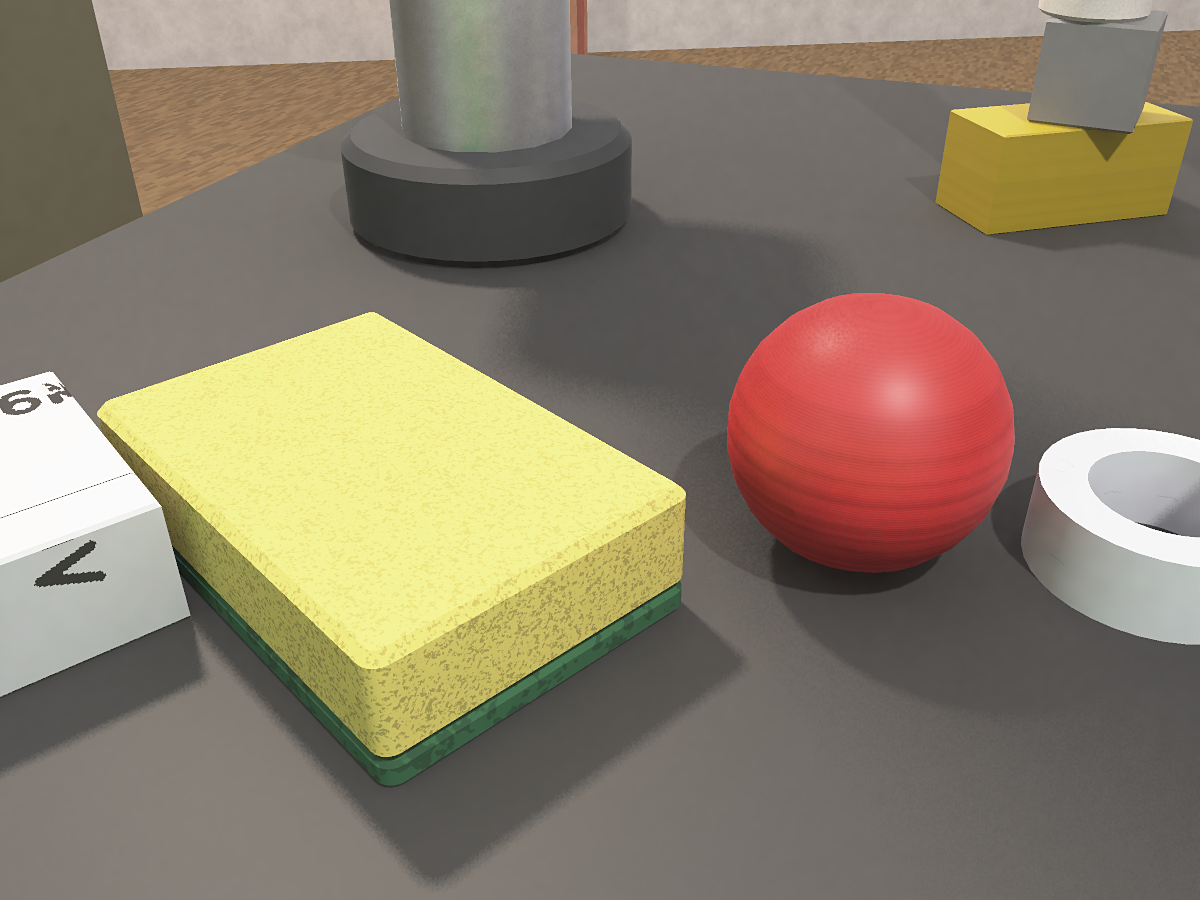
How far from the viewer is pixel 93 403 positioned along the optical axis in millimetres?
299

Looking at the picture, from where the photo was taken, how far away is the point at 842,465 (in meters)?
0.202

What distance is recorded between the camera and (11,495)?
0.210m

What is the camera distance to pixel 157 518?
20.9 centimetres

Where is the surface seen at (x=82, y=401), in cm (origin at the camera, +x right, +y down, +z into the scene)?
(-14.3, -1.3, 30.0)

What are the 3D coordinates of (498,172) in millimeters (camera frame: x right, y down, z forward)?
(-34, -92, 361)

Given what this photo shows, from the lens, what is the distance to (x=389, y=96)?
3.026 meters

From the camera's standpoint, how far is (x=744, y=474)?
220mm

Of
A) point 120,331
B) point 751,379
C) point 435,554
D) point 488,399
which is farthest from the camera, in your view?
point 120,331

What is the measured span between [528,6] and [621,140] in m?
0.059

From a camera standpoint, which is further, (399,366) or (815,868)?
(399,366)

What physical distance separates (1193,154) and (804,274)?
0.237 metres

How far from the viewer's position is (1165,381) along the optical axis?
1.008ft

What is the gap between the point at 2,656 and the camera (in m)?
0.200

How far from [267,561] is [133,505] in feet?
0.116

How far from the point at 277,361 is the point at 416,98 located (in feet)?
0.514

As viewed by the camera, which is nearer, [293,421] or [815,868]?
[815,868]
